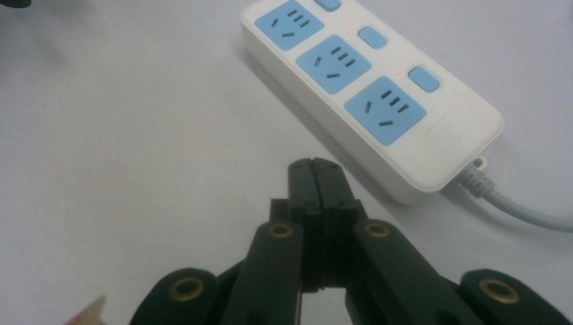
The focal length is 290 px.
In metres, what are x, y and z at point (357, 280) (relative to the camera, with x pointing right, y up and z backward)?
(0.018, -0.029, -0.072)

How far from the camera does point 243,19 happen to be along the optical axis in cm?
19.1

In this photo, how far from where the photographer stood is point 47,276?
0.161 m

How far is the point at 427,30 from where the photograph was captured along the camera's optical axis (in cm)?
22.1

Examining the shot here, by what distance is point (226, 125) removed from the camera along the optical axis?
0.635ft

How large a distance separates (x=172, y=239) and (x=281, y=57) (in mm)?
125

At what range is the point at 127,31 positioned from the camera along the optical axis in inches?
8.89

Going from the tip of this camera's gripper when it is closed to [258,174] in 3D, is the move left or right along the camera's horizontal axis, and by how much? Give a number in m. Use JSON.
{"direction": "left", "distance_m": 0.025}

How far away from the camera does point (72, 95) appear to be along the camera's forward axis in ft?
0.672

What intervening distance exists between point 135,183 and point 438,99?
186 mm

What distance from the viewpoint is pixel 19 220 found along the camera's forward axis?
172mm

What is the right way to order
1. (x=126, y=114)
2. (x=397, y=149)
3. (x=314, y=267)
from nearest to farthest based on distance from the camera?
(x=314, y=267) < (x=397, y=149) < (x=126, y=114)

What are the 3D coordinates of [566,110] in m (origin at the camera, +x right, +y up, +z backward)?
(0.187, 0.035, -0.194)

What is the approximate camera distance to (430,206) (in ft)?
0.562

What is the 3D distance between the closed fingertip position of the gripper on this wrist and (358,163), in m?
0.075

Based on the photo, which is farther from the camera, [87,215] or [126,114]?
[126,114]

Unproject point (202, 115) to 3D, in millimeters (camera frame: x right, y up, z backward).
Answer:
(-56, 32, -197)

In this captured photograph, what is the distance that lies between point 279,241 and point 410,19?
225 millimetres

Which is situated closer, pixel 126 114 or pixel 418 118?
pixel 418 118

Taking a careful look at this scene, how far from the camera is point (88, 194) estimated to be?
0.178m

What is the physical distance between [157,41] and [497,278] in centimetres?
24.4

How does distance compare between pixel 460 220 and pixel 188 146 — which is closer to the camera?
pixel 460 220

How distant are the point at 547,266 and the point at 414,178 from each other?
9.2 centimetres

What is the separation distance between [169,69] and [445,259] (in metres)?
0.216

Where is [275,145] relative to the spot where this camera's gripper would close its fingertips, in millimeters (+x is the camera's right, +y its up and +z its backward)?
(-16, 20, -75)

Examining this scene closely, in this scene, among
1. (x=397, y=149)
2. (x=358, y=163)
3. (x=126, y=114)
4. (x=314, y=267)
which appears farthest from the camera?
(x=126, y=114)

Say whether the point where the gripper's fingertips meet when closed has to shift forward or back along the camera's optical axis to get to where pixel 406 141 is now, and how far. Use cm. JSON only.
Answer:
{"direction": "forward", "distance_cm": 4.3}
